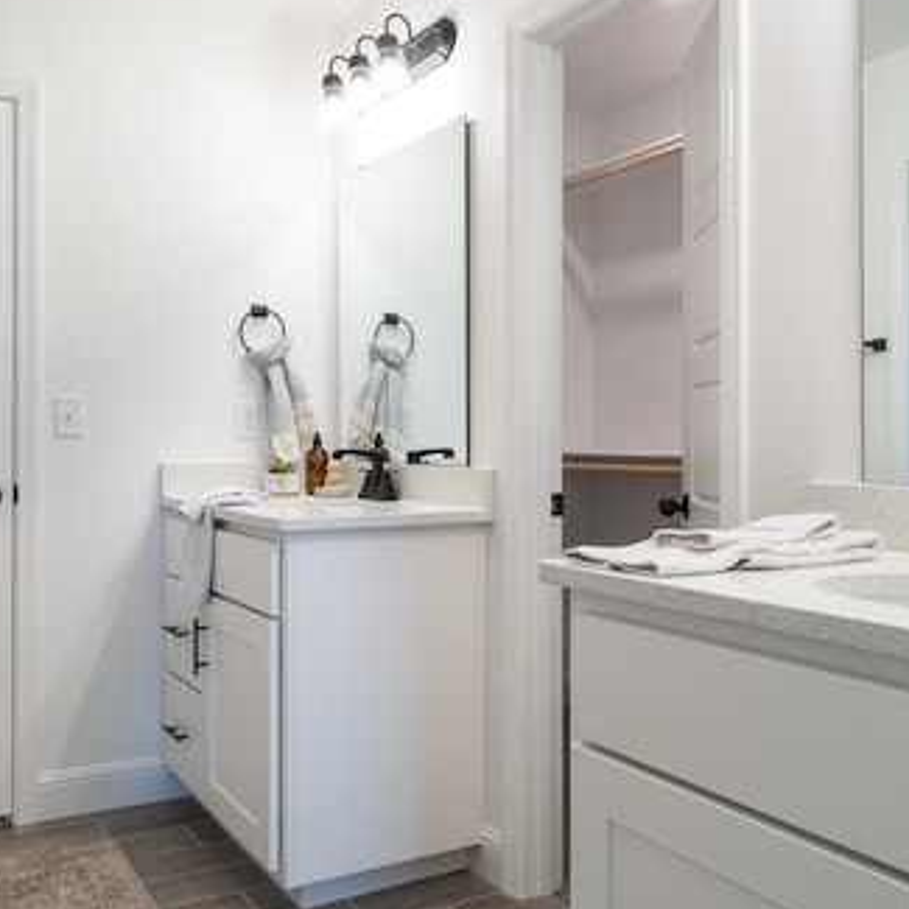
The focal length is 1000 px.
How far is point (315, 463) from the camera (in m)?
2.979
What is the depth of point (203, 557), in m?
2.520
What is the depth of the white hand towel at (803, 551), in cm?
139.5
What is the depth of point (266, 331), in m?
3.135
